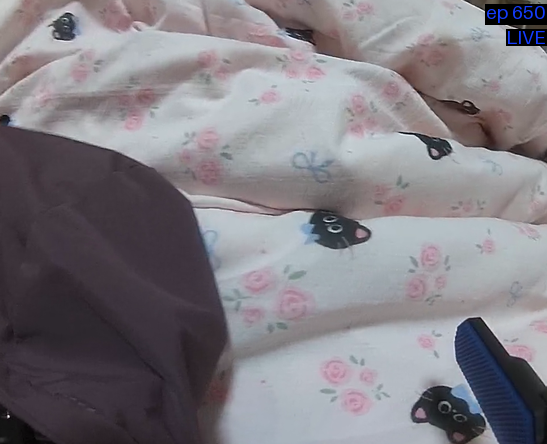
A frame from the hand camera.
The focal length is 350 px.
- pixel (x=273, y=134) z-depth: 6 inches.
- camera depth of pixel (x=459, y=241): 6 inches.
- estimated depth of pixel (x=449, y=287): 6 inches.
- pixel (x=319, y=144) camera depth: 6 inches.
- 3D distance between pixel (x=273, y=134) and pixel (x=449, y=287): 4 inches.
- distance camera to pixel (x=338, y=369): 5 inches.
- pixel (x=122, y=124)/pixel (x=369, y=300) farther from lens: Pixel (x=122, y=124).
